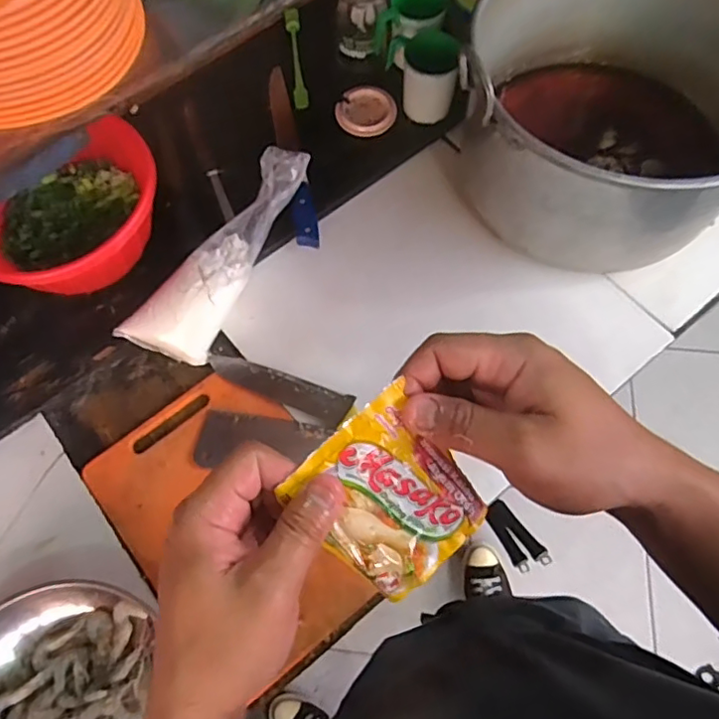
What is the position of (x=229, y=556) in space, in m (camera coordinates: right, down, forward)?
(-0.058, 0.088, 0.256)

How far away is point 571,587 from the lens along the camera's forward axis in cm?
115.3

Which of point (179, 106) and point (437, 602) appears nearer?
point (179, 106)

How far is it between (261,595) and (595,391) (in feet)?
0.576

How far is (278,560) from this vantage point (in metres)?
0.252

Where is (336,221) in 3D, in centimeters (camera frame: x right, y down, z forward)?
(-3.0, -17.4, 74.5)

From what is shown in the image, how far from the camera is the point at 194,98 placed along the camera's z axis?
828 millimetres

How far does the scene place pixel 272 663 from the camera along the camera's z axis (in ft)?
0.796

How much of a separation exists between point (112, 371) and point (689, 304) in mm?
706

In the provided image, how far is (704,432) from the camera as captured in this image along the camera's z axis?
1.601 m

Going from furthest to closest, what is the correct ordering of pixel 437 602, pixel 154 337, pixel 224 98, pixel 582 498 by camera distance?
pixel 437 602, pixel 224 98, pixel 154 337, pixel 582 498

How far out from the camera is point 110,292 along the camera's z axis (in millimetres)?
727

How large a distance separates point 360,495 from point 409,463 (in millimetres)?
29

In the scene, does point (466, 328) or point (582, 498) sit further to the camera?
point (466, 328)

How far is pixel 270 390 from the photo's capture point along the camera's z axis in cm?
67.8

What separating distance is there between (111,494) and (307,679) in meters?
0.894

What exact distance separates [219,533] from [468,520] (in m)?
0.124

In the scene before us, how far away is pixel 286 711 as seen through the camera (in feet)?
4.152

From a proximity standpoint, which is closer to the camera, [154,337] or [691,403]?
[154,337]

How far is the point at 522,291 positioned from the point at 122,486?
1.694 feet

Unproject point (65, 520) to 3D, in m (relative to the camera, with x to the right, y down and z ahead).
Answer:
(-0.321, 0.176, 0.619)

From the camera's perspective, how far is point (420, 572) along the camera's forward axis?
28.7 cm

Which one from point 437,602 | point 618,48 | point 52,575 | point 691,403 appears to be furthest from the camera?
point 691,403
